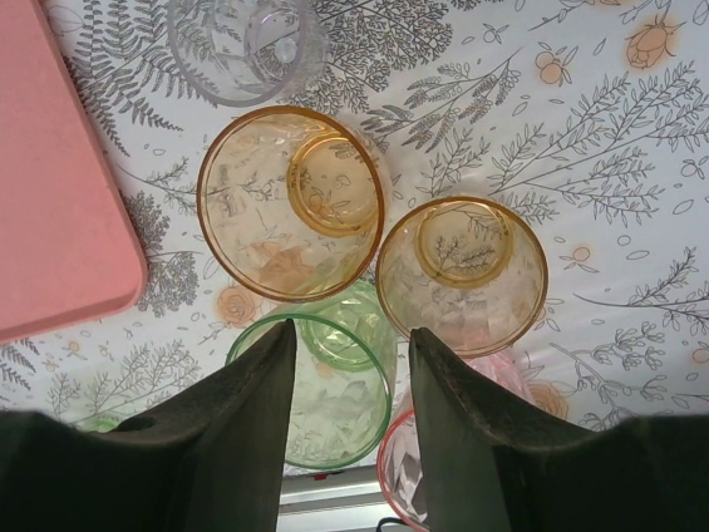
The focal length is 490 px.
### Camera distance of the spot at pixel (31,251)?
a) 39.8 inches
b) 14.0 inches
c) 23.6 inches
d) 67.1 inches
b

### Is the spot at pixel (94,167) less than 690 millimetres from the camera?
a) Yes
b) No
a

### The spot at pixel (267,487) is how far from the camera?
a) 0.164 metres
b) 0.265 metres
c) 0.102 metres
c

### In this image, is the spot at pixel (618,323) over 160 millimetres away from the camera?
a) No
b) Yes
b

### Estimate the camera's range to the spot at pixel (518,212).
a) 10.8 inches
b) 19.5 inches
a

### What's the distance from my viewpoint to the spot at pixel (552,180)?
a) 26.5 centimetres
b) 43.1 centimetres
a

